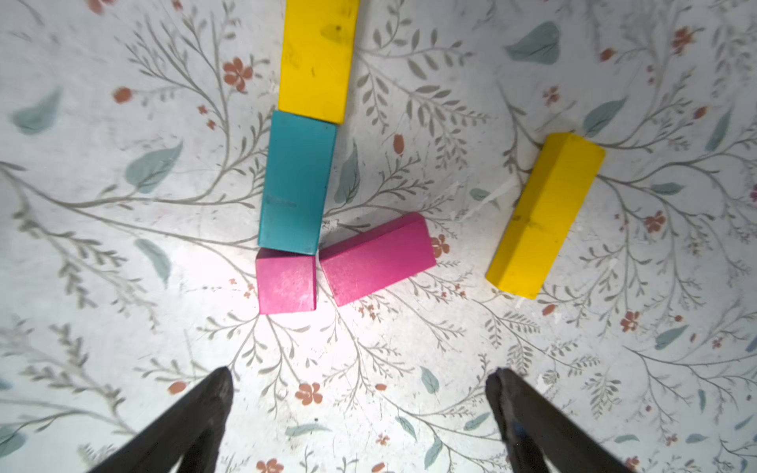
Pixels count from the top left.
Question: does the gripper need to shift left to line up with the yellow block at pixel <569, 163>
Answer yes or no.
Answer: no

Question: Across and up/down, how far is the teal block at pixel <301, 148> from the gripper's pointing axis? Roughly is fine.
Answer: Shift 3 cm left and 7 cm up.

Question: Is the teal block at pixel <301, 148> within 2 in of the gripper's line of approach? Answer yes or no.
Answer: no

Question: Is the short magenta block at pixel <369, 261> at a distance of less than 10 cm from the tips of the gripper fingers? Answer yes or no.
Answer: yes

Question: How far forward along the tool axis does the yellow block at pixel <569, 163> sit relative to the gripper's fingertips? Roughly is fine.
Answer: Close to 9 cm.

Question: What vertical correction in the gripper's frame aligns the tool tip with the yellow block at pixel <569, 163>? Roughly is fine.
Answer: It's 5 cm up in the gripper's frame.

